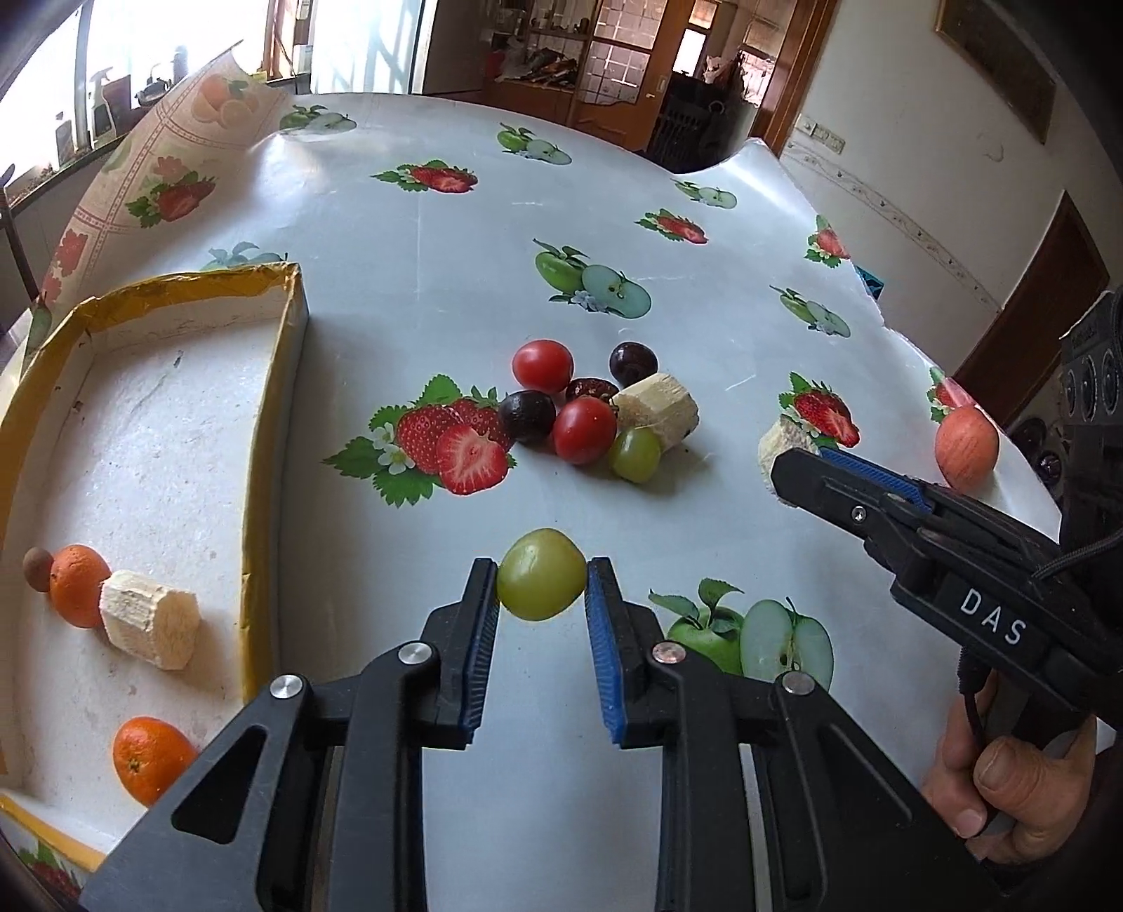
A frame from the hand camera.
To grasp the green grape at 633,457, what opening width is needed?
0.9 in.
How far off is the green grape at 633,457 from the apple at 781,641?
4.1 in.
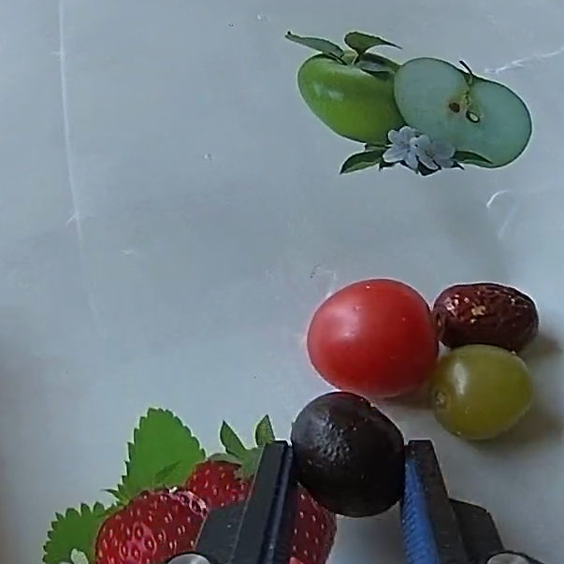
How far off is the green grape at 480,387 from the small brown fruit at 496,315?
0.9 in.
